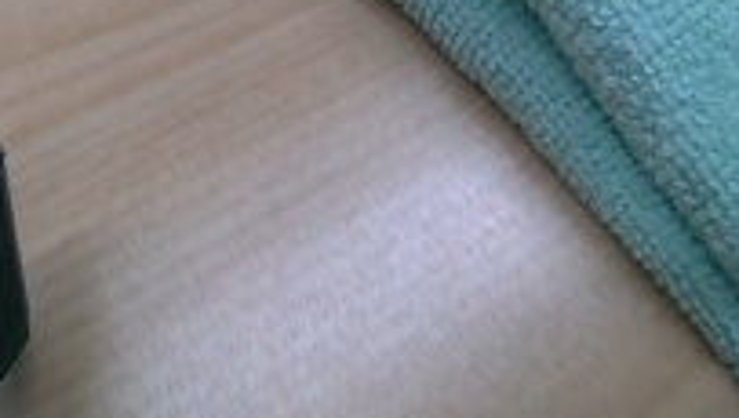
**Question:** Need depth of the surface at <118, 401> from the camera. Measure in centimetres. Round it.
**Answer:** 10

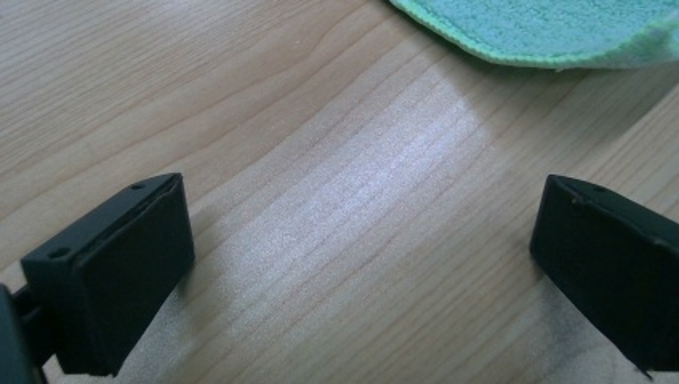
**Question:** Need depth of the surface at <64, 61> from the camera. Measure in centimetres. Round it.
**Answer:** 12

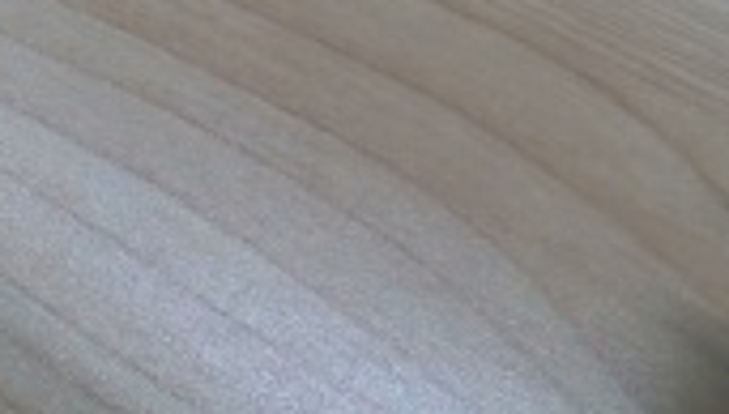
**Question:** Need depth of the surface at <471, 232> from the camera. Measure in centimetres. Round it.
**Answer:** 11

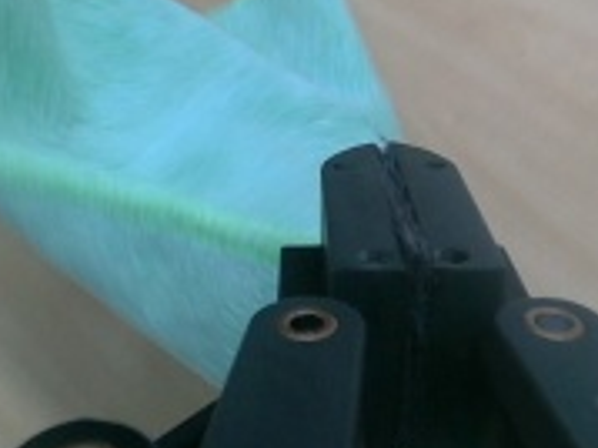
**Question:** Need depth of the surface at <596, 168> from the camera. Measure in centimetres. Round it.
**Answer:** 29

